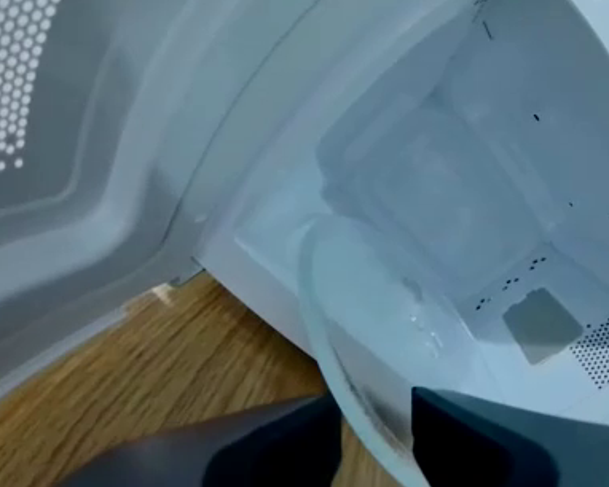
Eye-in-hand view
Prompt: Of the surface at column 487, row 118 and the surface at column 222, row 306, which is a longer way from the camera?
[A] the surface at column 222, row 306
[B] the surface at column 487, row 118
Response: [B] the surface at column 487, row 118

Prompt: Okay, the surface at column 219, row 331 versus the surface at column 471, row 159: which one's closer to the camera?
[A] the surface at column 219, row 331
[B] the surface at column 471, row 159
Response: [A] the surface at column 219, row 331

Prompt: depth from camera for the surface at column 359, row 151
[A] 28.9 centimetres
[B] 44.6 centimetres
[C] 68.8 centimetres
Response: [A] 28.9 centimetres

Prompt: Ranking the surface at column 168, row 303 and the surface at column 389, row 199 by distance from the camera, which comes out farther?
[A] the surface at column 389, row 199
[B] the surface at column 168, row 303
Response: [A] the surface at column 389, row 199

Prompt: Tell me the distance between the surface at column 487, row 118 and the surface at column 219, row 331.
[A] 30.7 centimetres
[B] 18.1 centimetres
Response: [A] 30.7 centimetres

